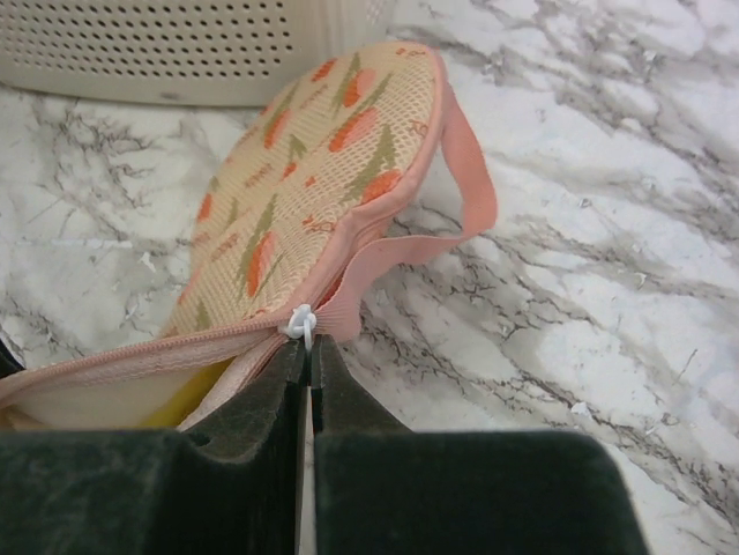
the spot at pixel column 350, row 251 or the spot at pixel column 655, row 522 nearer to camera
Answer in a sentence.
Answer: The spot at pixel column 350, row 251 is closest.
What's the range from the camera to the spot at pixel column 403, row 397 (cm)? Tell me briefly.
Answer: 27.5 centimetres.
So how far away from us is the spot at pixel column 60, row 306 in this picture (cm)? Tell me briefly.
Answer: Looks like 31.0 centimetres.
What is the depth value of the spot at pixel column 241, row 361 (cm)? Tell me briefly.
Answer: Depth: 13.8 centimetres.
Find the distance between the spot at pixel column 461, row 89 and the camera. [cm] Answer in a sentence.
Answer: I'd say 38.1 centimetres.
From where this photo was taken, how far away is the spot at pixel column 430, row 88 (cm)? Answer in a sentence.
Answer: It's roughly 21.2 centimetres from the lens.
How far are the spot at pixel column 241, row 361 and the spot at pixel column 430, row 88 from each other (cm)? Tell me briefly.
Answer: Close to 14.0 centimetres.
